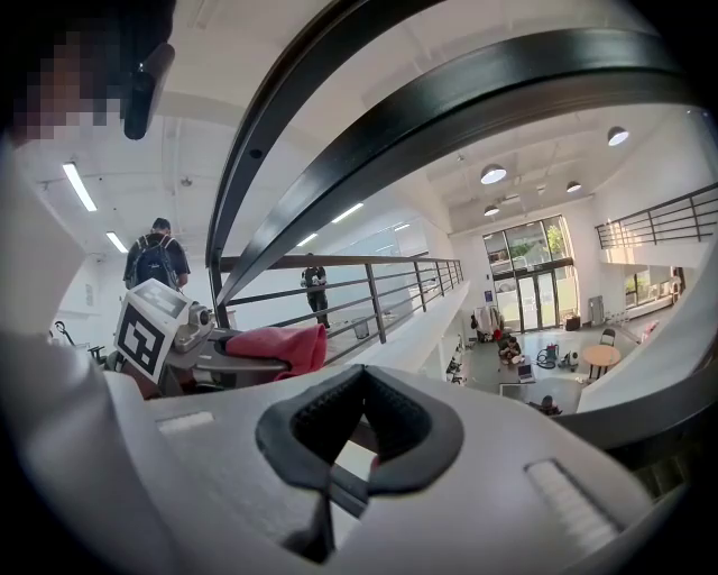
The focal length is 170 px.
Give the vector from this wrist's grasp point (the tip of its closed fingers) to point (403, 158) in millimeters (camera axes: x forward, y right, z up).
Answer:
(-28, 28, 121)

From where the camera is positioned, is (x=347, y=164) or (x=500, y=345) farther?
(x=500, y=345)

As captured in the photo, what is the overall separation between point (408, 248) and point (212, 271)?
178.95 inches

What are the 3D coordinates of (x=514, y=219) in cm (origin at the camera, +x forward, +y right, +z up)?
(471.1, 539.0, 232.9)

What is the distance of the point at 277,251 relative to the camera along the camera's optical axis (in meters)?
0.17

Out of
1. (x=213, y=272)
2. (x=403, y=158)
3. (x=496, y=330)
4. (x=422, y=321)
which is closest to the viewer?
(x=403, y=158)

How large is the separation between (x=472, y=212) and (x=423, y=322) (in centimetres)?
570.6

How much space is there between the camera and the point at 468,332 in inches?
244.89

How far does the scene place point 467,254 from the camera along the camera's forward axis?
19.860 ft

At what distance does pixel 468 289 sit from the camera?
18.468 ft

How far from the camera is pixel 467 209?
18.201ft

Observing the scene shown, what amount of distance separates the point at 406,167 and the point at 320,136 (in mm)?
1802

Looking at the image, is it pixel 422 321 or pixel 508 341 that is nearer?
pixel 422 321

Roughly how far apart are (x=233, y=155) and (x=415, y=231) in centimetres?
473.0

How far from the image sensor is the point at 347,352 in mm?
1231

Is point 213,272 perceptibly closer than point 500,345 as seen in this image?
Yes

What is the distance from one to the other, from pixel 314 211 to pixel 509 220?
740.1 cm

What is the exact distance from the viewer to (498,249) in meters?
5.42

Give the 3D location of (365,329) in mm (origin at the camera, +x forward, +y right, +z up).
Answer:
(2243, 6, -615)

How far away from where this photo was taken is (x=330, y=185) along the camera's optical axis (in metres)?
0.09

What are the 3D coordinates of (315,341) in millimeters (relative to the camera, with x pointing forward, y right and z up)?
(184, -56, -66)

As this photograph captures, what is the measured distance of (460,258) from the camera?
619.5 centimetres

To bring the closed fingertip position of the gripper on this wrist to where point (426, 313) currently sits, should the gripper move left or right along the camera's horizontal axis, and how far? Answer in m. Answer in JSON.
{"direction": "right", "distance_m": 0.940}

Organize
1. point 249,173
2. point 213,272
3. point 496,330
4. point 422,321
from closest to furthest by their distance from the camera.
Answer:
1. point 249,173
2. point 213,272
3. point 422,321
4. point 496,330

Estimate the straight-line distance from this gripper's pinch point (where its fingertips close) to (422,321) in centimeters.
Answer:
220.1

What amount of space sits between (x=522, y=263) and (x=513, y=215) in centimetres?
181.7

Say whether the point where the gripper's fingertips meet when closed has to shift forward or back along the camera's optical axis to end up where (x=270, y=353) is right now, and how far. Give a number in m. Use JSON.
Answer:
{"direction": "forward", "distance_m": 0.064}
